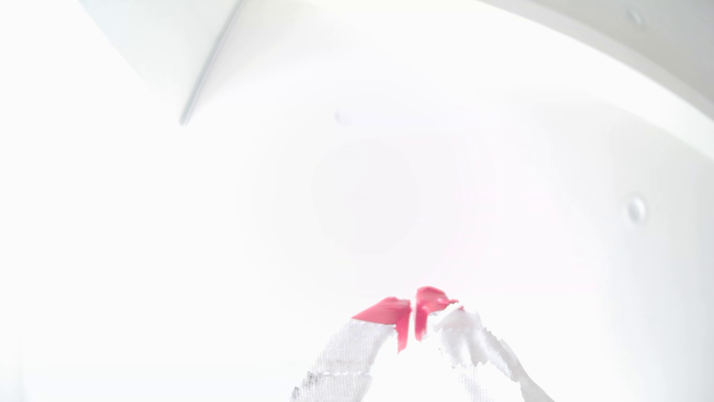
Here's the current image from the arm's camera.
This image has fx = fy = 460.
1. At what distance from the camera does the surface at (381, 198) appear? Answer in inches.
10 inches
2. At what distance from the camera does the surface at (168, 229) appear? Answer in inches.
9 inches
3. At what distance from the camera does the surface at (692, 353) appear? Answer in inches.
9 inches
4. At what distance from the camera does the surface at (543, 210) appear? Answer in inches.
10 inches
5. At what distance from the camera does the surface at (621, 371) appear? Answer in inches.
9 inches
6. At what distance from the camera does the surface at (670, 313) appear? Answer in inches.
9 inches
